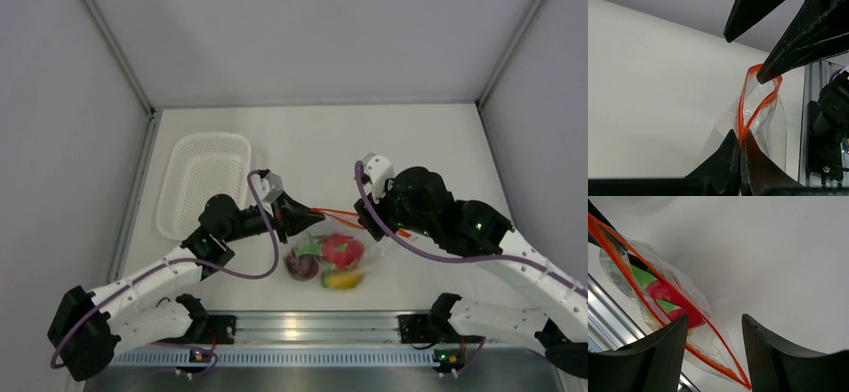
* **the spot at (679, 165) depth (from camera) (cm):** 42.5
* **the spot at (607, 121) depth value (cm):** 46.5
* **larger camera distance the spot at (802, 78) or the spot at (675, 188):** spot at (802, 78)
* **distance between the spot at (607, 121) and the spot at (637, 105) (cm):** 6.2
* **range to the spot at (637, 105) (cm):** 50.3
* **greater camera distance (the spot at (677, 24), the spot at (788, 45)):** spot at (677, 24)
